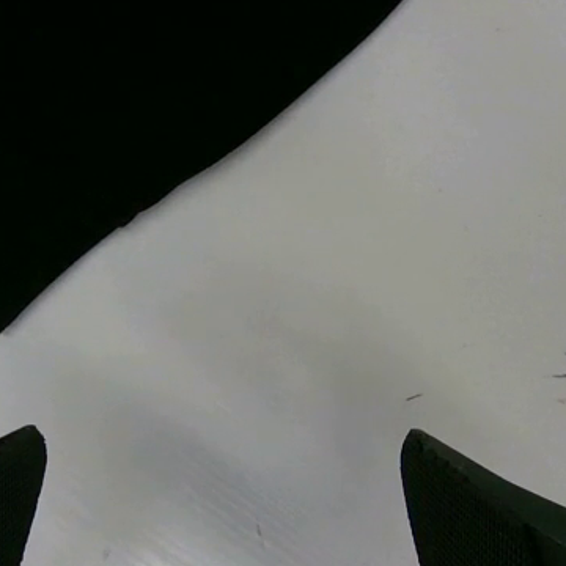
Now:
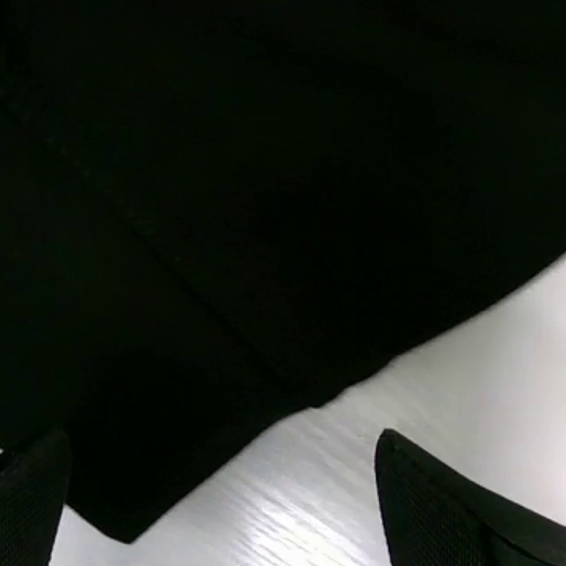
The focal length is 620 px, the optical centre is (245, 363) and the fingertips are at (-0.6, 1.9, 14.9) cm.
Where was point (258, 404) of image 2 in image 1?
[76, 224]
